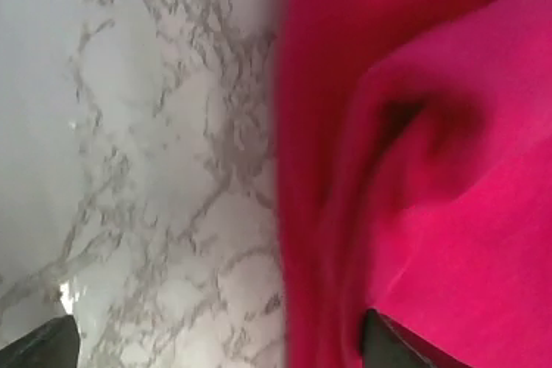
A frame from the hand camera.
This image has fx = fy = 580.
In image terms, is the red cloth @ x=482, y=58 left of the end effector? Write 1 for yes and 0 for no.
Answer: 0
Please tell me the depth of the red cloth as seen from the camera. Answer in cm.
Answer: 14.5
